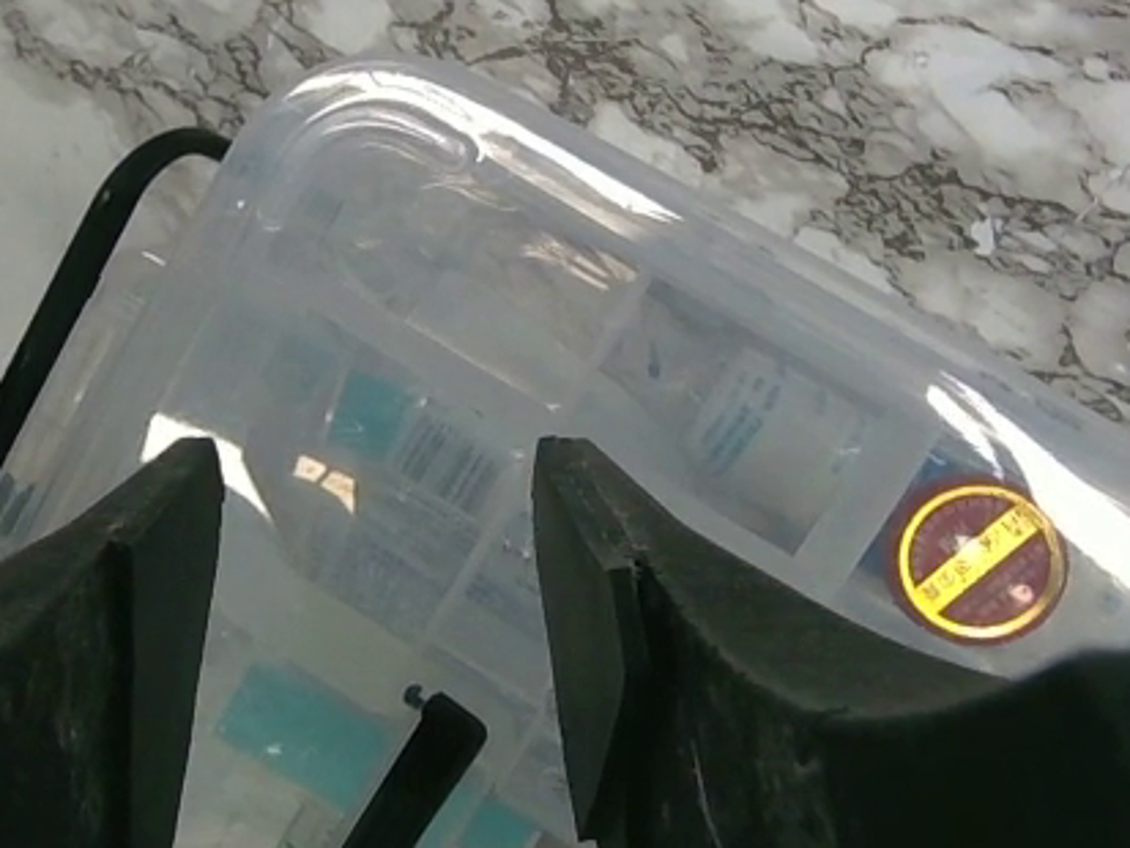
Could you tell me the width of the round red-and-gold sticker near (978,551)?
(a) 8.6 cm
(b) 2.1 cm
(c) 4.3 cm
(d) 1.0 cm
b

